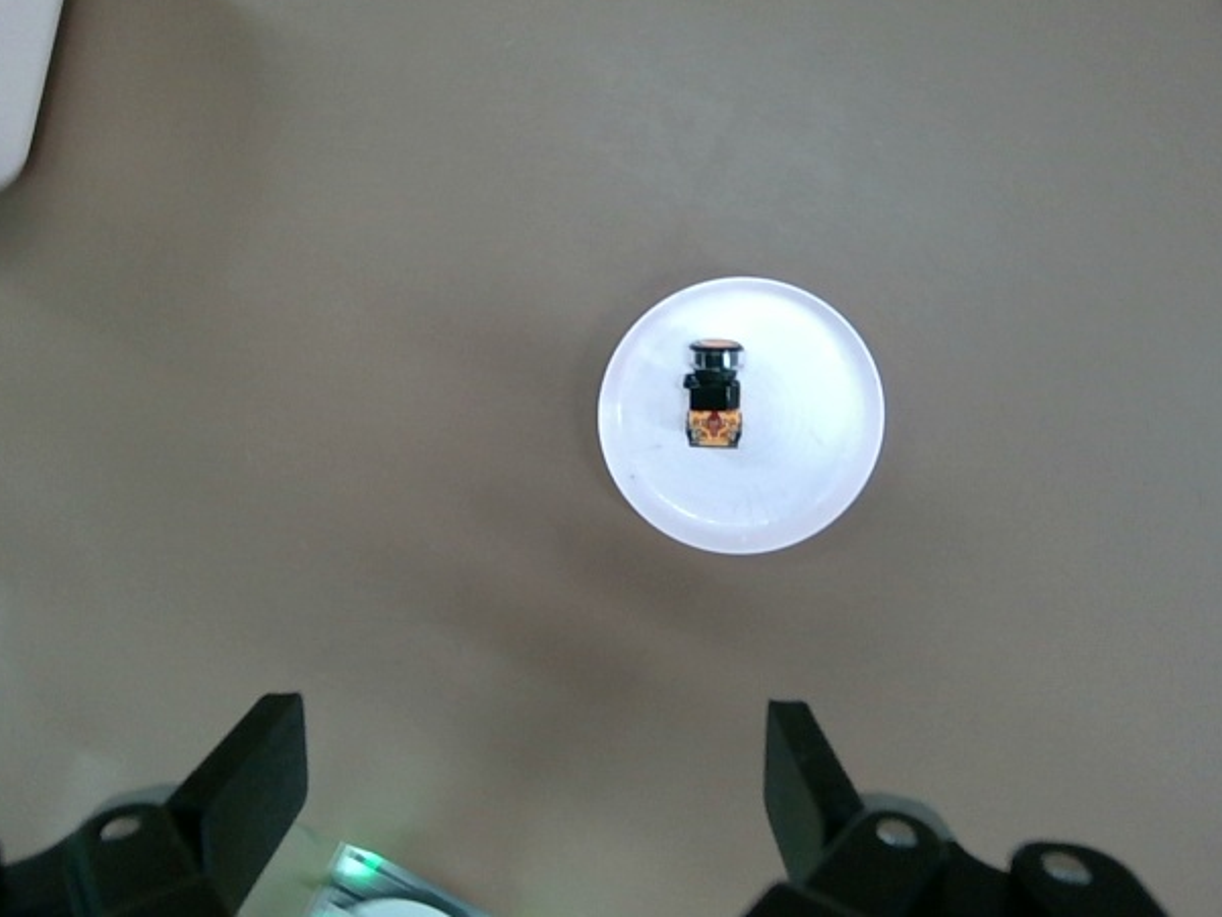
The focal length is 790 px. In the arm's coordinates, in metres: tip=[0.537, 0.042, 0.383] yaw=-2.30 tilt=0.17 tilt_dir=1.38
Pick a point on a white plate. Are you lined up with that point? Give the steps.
White plate: at (755, 499)
Going straight down, the gripper lands at: (655, 407)
Gap right in the image ≈ 0.069 m
Gap up in the image ≈ -0.063 m
Image right, in the arm's axes = (cos(yaw), sin(yaw)) = (cos(-2.30), sin(-2.30)) = (-0.666, -0.746)
Image up, in the arm's axes = (-sin(yaw), cos(yaw)) = (0.746, -0.666)
Move = gap right · image right + gap up · image up = 0.069 · (-0.666, -0.746) + (-0.063) · (0.746, -0.666) = (-0.093, -0.010) m
New position = tip + move = (0.537, 0.042) + (-0.093, -0.010) = (0.444, 0.032) m
Length of the move = √((-0.093)² + (-0.010)²) = 0.094 m
Lined up (within 0.02 m)? 0.094 ≥ 0.02, so no
